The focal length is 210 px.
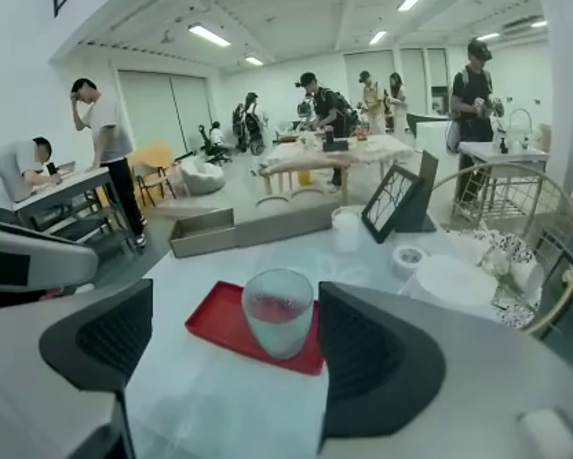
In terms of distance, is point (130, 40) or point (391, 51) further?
point (391, 51)

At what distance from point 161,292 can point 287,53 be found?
19.230 ft

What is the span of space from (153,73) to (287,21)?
9.636 feet

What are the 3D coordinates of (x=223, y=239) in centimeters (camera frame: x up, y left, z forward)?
(-2.4, 13.4, 44.5)

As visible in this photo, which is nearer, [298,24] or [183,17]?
[183,17]

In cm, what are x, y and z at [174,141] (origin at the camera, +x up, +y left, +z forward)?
(197.7, 252.9, 400.1)

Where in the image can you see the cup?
[278,310]

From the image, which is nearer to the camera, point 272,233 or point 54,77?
point 272,233

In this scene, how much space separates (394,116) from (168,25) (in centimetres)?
383.1

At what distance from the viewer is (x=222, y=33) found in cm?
256.8

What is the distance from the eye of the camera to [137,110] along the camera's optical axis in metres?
2.877

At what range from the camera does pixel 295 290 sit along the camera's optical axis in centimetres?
25.3

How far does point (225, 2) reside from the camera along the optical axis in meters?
1.693

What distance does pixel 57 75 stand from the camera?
1.210 meters

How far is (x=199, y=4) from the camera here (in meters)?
1.451

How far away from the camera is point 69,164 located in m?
1.589

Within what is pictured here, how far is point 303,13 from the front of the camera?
239.9 cm

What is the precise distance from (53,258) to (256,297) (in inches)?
8.04
